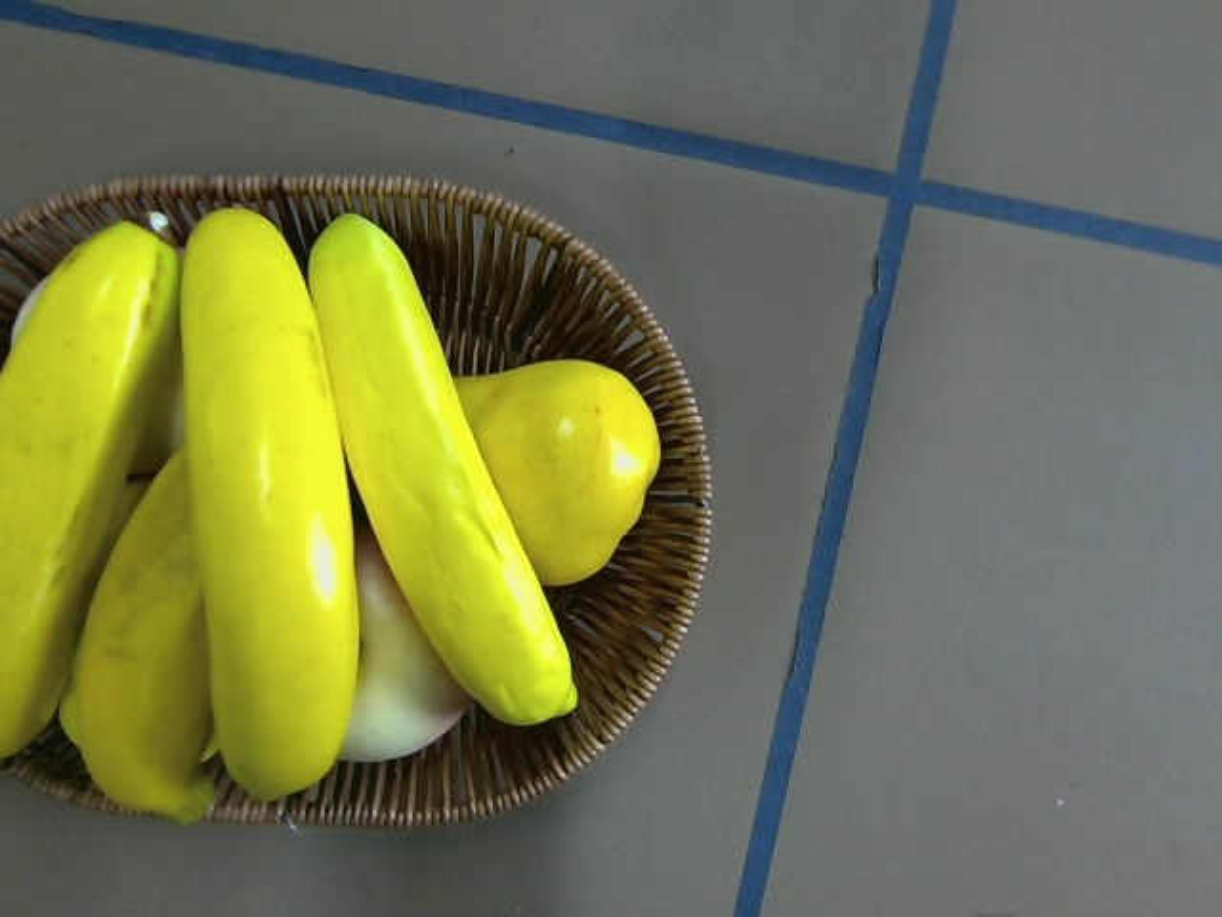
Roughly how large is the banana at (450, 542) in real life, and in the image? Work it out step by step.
Actual size ≈ 17.2 cm
Edges: (323, 232), (525, 723)
Apparent size = sqrt((525 - 323)^2 + (723 - 232)^2) = 531 px
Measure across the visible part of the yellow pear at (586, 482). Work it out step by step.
Actual size ≈ 6.7 cm
Edges: (539, 364), (613, 550)
Apparent size = sqrt((613 - 539)^2 + (550 - 364)^2) = 200 px
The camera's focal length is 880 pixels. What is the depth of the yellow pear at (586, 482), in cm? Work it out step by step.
Distance from the camera = focal length * actual size / apparent size = 880 * 6.7 / 200 = 29.5 cm
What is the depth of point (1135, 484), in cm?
35.0
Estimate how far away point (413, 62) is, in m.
0.36
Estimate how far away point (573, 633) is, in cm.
34.3
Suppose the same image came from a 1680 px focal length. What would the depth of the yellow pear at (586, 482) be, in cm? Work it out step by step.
Distance from the camera = focal length * actual size / apparent size = 1680 * 6.7 / 200 = 56.3 cm
